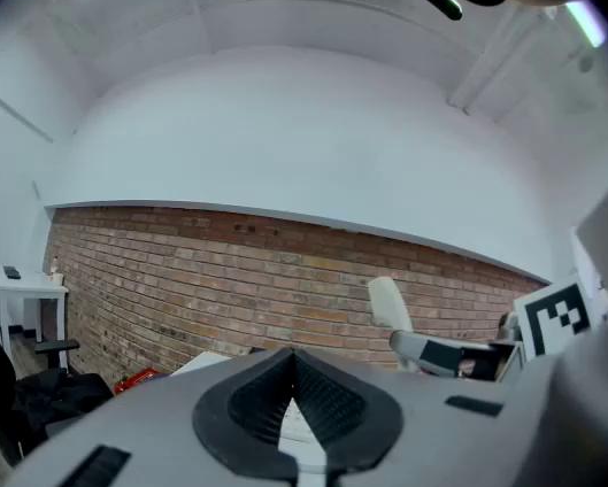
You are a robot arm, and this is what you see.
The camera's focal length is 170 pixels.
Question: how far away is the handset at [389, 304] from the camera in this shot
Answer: It's 7.3 in away.

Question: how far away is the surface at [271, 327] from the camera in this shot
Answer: It's 28.5 in away.

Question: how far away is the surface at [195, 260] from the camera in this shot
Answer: It's 30.7 in away.

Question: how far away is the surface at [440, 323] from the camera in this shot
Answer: It's 30.7 in away.

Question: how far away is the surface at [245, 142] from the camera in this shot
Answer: It's 30.8 in away.

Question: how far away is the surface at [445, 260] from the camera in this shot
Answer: It's 34.2 in away.

